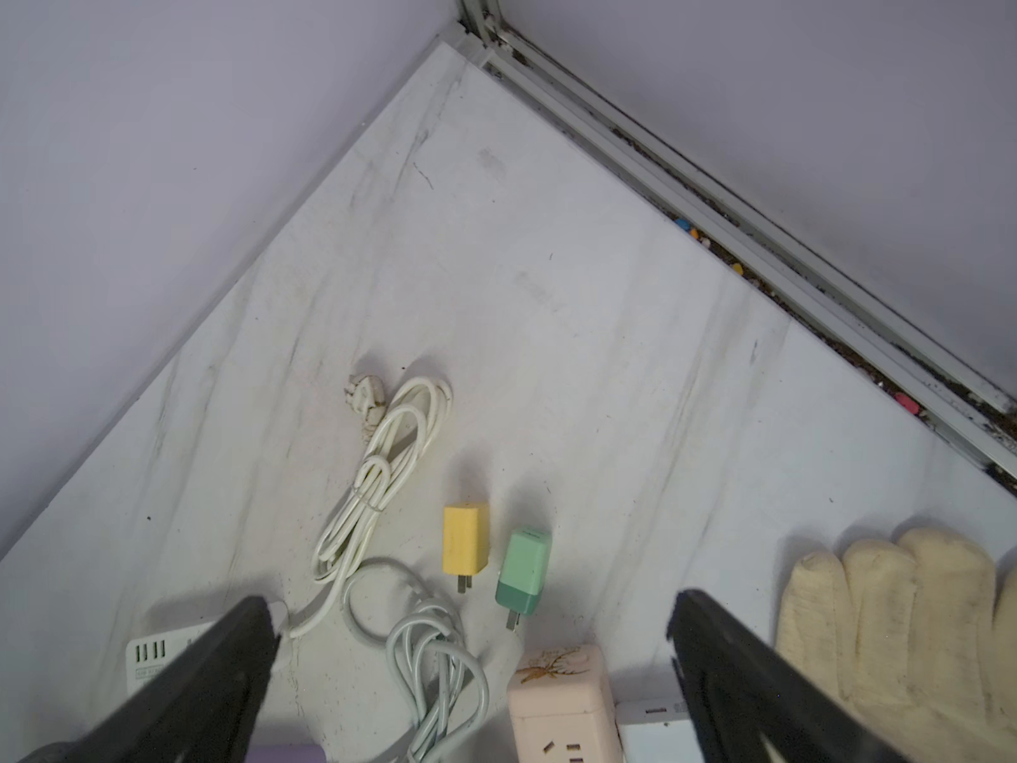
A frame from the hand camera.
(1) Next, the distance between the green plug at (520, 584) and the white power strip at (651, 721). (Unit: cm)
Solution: 10.5 cm
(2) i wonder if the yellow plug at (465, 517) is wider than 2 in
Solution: no
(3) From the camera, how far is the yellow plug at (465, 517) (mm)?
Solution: 302 mm
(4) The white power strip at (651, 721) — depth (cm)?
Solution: 25.9 cm
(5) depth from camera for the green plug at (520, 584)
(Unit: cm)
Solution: 28.5 cm
